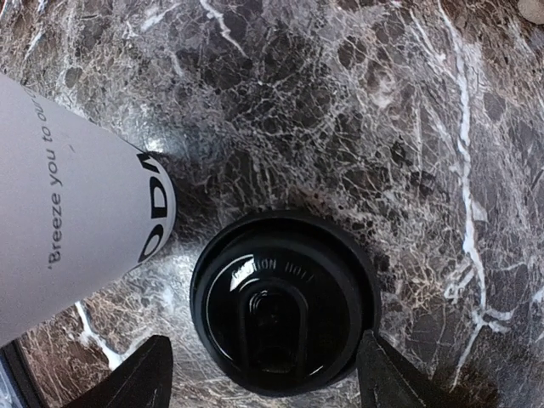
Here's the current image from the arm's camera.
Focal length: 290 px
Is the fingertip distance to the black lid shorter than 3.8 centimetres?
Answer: yep
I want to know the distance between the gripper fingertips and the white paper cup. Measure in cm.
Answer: around 7 centimetres
